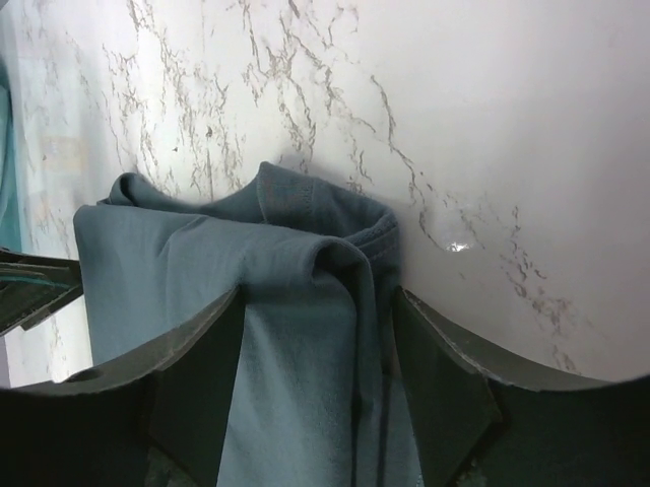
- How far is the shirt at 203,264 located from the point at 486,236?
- 119 millimetres or so.
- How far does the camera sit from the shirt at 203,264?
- The depth is 179 millimetres.
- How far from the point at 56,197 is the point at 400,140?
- Straight line: 388 millimetres.
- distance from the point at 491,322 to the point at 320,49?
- About 127 millimetres apart.
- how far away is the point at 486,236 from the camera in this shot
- It's about 130 millimetres away.
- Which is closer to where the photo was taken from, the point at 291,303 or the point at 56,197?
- The point at 291,303, it seems.
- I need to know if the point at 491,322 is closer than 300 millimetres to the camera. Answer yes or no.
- Yes
